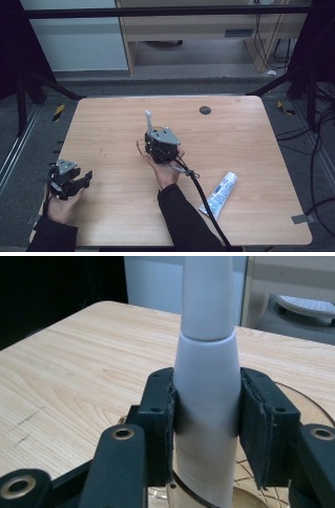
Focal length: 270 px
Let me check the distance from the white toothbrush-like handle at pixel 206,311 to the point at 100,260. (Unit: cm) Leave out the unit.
139.0
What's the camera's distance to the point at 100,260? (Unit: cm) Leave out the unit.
130.4
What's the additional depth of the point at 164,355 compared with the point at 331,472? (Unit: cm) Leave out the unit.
29.7
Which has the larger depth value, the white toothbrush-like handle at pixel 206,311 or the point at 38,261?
point at 38,261
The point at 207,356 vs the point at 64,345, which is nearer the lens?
point at 207,356
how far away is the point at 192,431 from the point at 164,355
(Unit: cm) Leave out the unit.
26.3
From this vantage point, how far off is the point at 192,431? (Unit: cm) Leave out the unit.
9.3
